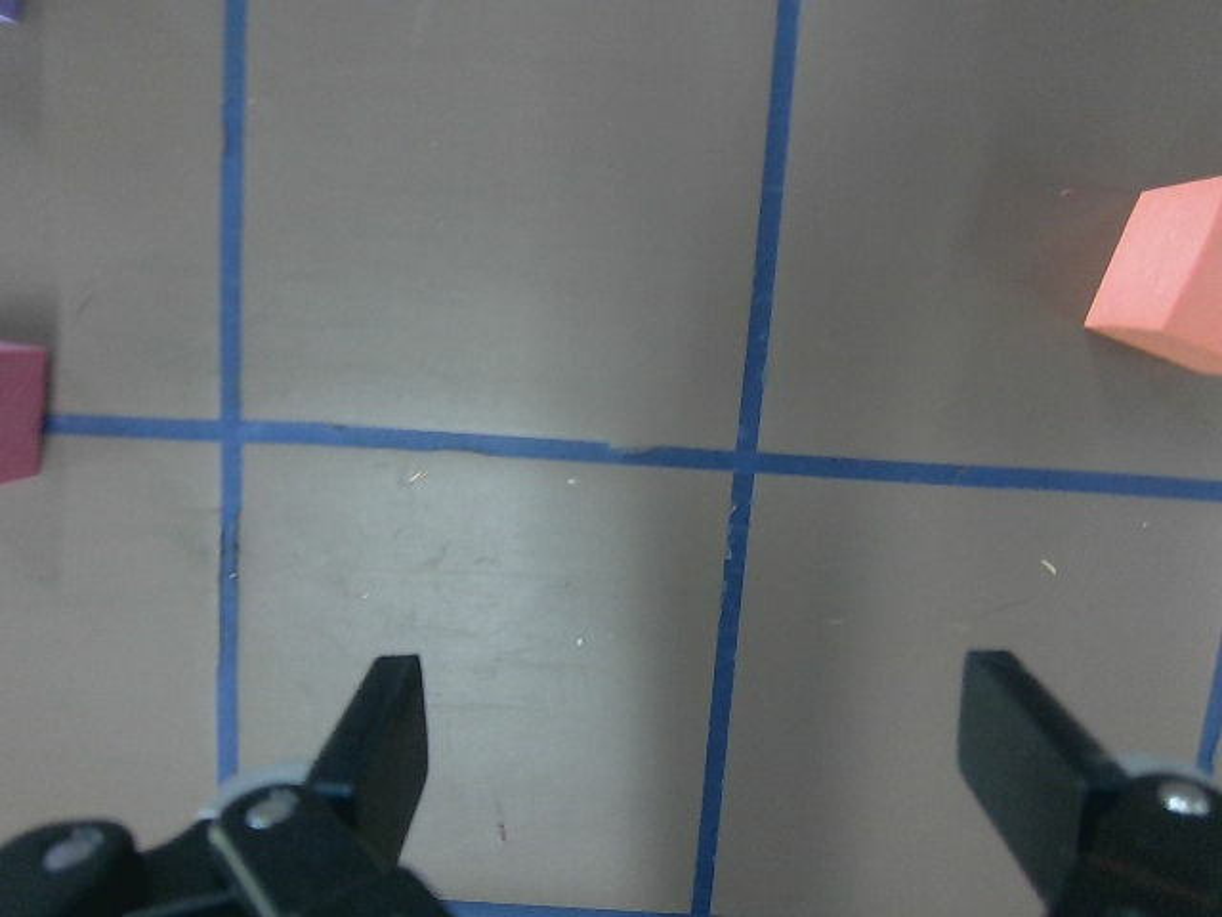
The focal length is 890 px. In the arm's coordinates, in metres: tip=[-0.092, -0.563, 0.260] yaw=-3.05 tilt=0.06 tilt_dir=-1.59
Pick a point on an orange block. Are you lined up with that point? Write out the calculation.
Orange block: at (1159, 291)
Where the gripper would land: (660, 460)
Error right in the image ≈ 0.199 m
Error up in the image ≈ 0.072 m
Image right, in the arm's axes = (cos(yaw), sin(yaw)) = (cos(-3.05), sin(-3.05)) = (-0.996, -0.091)
Image up, in the arm's axes = (-sin(yaw), cos(yaw)) = (0.091, -0.996)
Move = error right · image right + error up · image up = 0.199 · (-0.996, -0.091) + 0.072 · (0.091, -0.996) = (-0.192, -0.090) m
Goal = tip + move = (-0.092, -0.563) + (-0.192, -0.090) = (-0.284, -0.653) m
Distance to move = √((-0.192)² + (-0.090)²) = 0.212 m
Lined up (within 0.02 m)? 0.212 ≥ 0.02, so no
